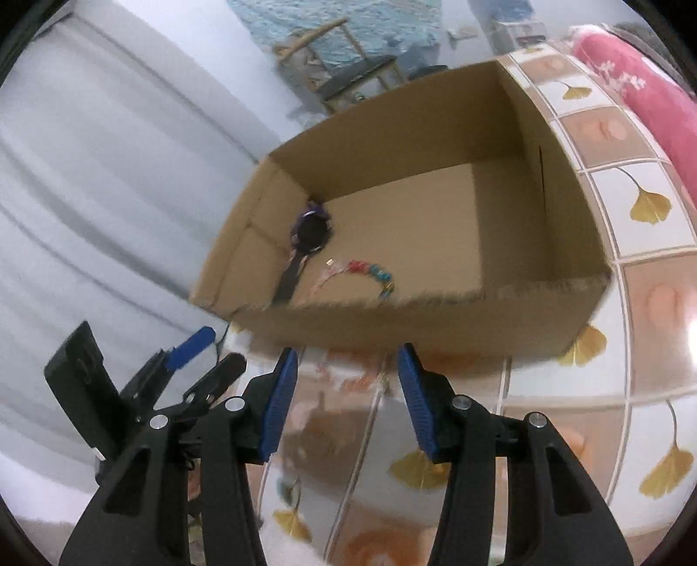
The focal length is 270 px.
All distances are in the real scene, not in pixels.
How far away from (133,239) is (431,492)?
1.371m

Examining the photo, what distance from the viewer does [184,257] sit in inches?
45.75

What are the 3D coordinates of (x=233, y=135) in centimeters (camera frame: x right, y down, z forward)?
(-71.4, -98.2, 140.4)

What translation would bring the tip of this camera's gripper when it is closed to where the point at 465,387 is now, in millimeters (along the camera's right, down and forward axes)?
(86, 35, 43)

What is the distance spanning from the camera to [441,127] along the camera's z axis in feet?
0.795

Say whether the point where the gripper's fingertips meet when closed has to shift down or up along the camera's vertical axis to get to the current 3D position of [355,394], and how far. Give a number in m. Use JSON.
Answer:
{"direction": "down", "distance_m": 0.055}

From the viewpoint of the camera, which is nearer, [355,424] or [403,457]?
[403,457]

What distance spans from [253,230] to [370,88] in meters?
1.703

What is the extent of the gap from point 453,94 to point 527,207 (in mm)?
134

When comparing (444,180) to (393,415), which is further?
(444,180)

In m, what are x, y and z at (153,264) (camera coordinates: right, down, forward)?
(-0.910, -0.117, 1.032)

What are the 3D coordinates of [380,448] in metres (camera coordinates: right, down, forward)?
(0.028, 0.125, 0.185)

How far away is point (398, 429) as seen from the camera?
18.6 cm

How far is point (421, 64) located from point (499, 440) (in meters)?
1.851

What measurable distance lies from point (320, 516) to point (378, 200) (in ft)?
1.148

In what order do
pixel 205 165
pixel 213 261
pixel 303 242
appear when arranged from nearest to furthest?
pixel 213 261 → pixel 303 242 → pixel 205 165

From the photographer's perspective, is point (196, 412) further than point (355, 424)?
No

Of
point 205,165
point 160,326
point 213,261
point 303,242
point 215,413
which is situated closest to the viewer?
point 215,413

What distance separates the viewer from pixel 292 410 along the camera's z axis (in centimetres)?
25.0

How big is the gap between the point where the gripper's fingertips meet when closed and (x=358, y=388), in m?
0.107

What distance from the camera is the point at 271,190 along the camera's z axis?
0.320m

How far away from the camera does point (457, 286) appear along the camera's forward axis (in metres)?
0.209

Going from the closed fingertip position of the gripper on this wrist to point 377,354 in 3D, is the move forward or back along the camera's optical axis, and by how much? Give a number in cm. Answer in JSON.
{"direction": "forward", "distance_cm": 9.9}

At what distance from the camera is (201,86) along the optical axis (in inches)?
41.25

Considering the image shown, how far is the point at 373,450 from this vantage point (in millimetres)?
187

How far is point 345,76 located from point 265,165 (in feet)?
3.745

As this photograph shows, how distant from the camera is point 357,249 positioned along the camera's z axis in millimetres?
298
